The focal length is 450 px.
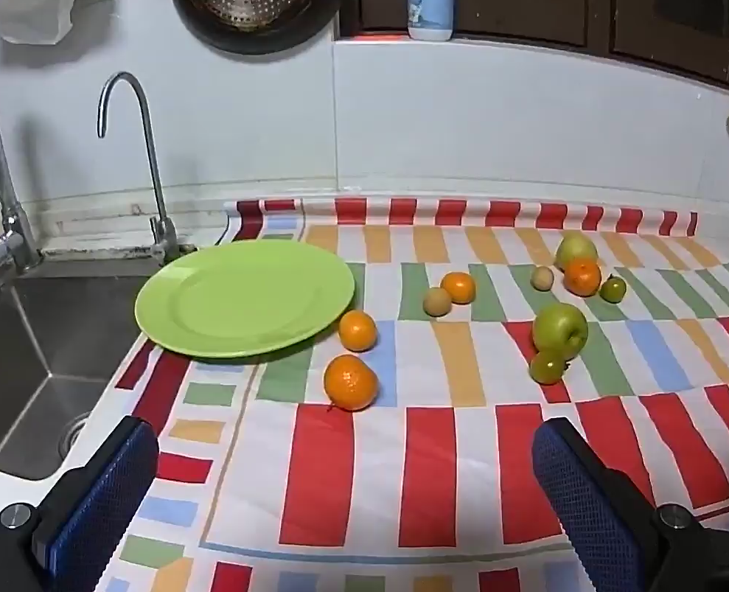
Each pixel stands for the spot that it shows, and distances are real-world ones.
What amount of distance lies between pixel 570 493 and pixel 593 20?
68.9 cm

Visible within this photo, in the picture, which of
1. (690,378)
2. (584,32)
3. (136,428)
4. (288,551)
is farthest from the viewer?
(584,32)

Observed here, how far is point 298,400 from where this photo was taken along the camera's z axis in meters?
0.332

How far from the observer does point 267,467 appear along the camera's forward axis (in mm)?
280

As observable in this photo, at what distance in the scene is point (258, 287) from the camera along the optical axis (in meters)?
0.464

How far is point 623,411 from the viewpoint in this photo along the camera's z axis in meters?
0.310

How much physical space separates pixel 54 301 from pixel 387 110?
0.551 meters

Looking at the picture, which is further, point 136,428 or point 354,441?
point 354,441

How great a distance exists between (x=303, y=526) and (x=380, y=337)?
0.193 m

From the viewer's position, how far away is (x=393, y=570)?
0.218m

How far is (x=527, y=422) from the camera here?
0.310 metres

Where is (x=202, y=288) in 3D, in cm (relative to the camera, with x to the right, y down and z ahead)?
(-17.1, -0.8, 45.8)

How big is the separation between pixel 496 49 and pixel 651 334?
38.8 cm

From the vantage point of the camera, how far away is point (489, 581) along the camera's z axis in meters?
0.208

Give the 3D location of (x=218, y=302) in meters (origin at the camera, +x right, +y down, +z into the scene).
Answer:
(-0.146, 0.007, 0.438)

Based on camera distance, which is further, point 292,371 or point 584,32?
point 584,32

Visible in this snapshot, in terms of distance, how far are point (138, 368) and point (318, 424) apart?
0.571 ft

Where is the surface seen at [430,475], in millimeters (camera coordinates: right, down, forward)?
(43, 116, 275)

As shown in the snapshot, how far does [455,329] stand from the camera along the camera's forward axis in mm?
409

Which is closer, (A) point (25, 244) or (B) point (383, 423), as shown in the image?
(B) point (383, 423)

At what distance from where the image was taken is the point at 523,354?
37.6cm

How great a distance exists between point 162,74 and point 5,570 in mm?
622

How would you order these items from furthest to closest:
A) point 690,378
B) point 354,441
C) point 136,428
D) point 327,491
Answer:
1. point 690,378
2. point 354,441
3. point 327,491
4. point 136,428
